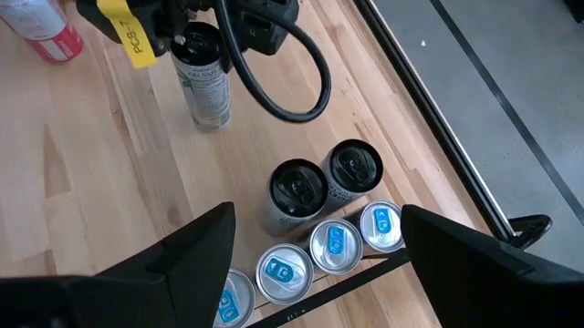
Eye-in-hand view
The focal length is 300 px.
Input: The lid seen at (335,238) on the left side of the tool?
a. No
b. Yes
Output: a
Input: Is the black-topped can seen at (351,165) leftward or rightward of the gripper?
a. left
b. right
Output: b
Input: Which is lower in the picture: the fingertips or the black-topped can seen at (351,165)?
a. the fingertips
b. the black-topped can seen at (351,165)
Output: a
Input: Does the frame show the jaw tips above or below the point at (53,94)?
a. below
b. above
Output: a
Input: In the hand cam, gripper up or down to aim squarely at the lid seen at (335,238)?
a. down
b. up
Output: a
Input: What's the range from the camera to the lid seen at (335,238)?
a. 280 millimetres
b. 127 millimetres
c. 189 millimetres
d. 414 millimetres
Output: a
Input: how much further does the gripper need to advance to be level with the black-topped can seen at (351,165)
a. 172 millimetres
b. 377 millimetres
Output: a
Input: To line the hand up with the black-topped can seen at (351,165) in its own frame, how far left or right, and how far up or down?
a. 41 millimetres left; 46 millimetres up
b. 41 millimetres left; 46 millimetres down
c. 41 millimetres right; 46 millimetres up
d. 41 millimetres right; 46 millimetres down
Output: d
